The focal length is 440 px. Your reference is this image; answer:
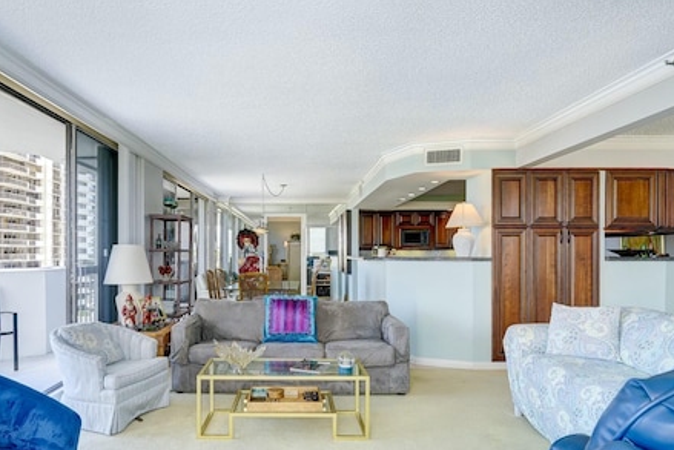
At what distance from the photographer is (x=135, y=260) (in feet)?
13.6

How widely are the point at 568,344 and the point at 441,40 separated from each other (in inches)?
90.0

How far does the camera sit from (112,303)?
14.7 ft

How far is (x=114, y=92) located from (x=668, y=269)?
578cm

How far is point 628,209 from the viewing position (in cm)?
522

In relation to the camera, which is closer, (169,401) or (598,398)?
(598,398)

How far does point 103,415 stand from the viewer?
281cm

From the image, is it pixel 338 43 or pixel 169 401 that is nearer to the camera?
pixel 338 43

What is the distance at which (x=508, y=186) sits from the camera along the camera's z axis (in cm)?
515

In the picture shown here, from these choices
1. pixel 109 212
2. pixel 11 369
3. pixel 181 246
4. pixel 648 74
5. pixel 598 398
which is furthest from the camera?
pixel 181 246

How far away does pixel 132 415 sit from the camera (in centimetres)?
299

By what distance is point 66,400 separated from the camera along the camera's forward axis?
9.48ft

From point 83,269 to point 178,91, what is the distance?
205 cm

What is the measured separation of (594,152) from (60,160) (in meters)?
5.58

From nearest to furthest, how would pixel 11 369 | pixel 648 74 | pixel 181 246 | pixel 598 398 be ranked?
pixel 598 398, pixel 648 74, pixel 11 369, pixel 181 246

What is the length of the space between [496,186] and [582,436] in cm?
384

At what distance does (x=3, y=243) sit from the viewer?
345 centimetres

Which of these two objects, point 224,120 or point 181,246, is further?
point 181,246

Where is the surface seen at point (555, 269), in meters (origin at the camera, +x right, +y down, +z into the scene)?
(2.39, 0.51, 5.11)

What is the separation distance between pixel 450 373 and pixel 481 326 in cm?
68

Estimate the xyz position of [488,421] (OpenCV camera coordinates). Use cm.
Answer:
(113, 149, 335)

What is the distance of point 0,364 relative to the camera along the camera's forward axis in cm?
396

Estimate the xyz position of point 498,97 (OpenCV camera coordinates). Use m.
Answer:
(1.27, -1.01, 3.72)
